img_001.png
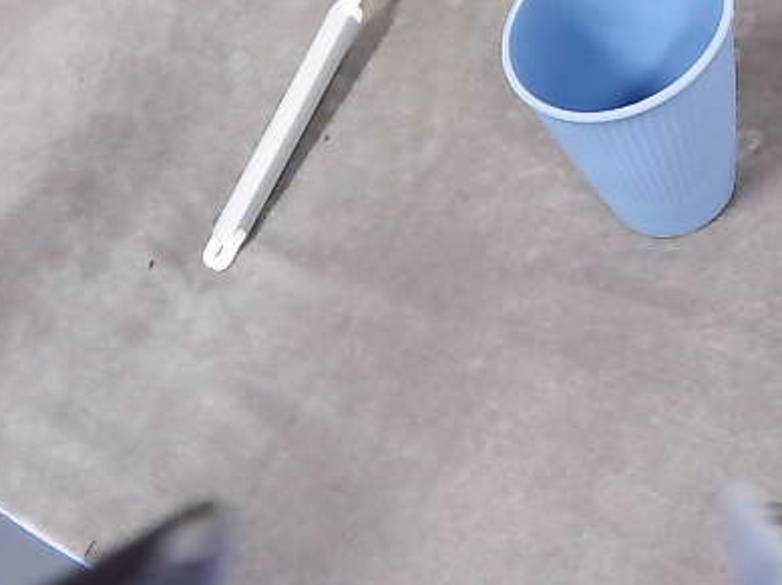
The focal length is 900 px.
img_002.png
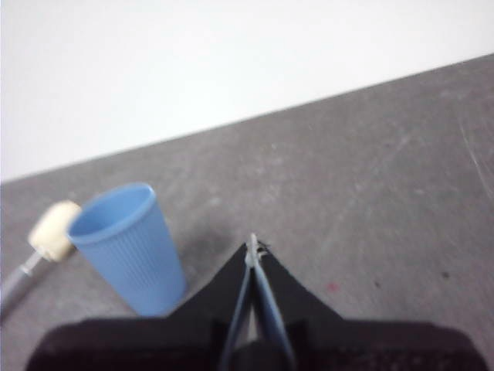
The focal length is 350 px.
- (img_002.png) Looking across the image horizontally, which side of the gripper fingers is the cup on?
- left
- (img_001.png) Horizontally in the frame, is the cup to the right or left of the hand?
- right
